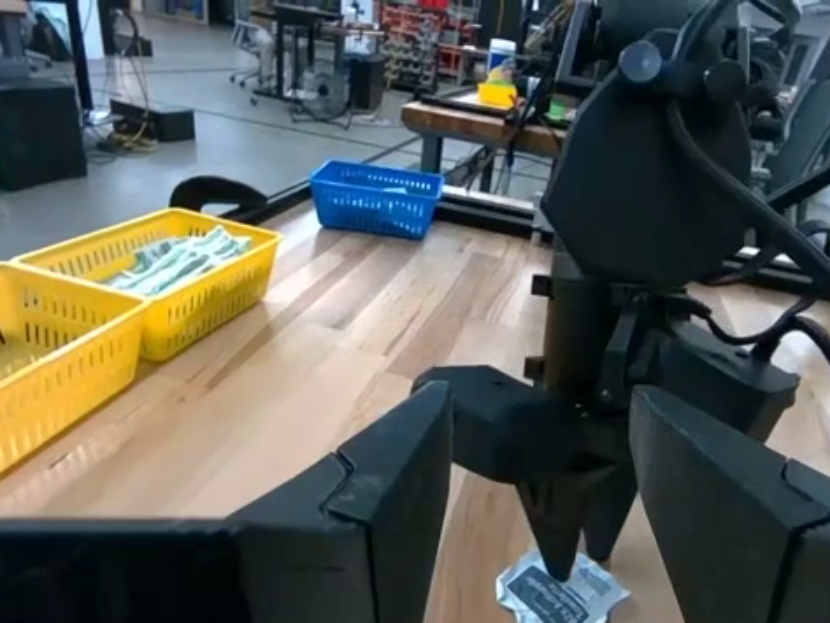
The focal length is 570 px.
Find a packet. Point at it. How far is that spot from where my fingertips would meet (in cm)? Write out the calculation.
Where the fingertips would meet: pixel (547, 421), depth ≈ 11.0 cm
Packet: pixel (553, 594), depth ≈ 27.4 cm
Forward = object depth - fingertip depth = 27.4 - 11.0 = 16.4 cm
Right of the fingertips ≈ 1.8 cm
Down from the fingertips ≈ 11.3 cm
Straight-line distance = √(forward² + right² + down²) = √(16.4² + 1.8² + 11.3²) = 20.0 cm
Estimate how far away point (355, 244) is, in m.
0.656
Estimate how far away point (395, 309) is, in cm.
52.6
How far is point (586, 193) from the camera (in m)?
0.181
